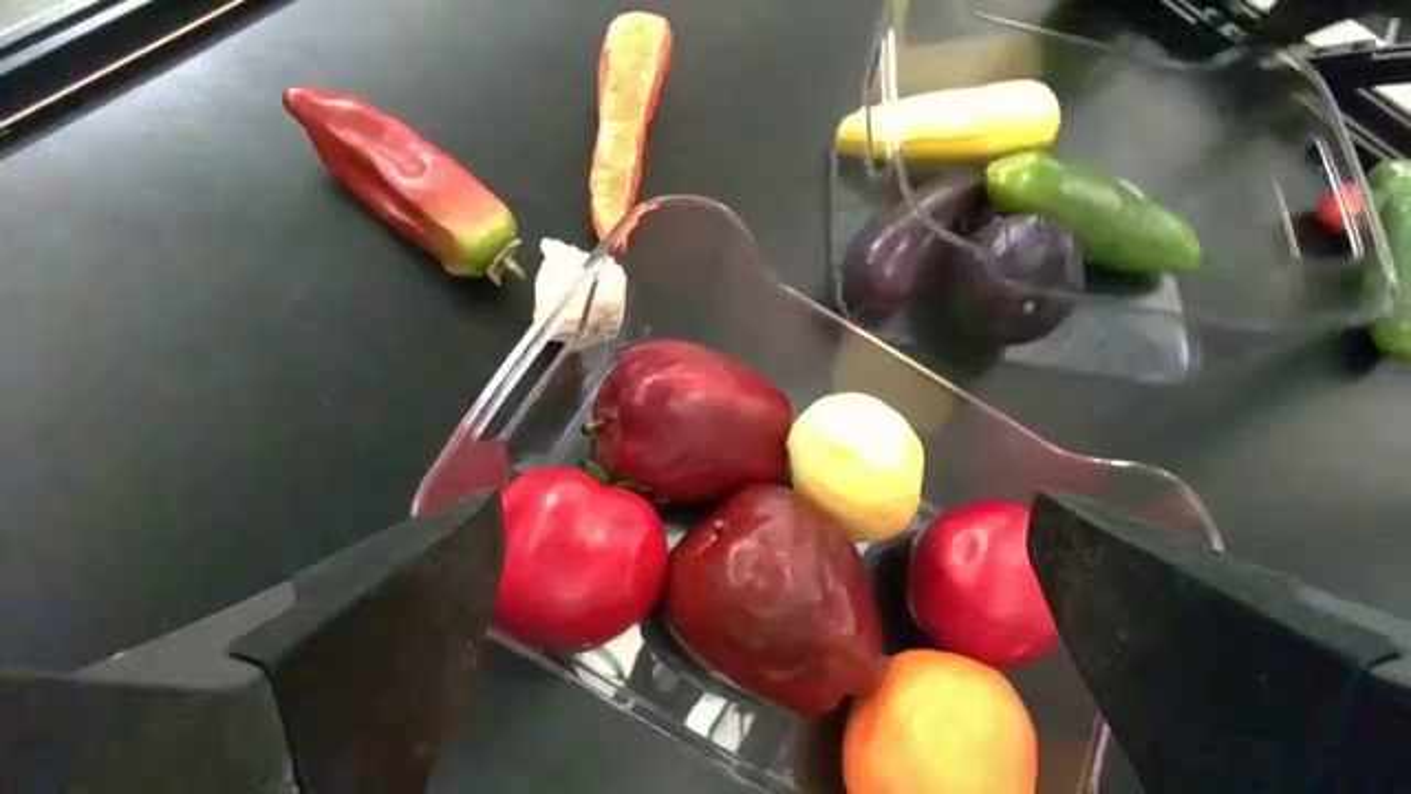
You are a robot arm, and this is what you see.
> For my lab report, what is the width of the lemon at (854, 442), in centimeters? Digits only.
6.0
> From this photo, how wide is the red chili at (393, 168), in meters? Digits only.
0.043
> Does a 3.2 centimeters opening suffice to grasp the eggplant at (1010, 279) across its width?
no
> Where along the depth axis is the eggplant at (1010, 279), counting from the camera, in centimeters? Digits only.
35.6
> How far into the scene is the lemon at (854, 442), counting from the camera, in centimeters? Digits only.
27.9
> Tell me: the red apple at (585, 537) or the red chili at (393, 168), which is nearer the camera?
red apple
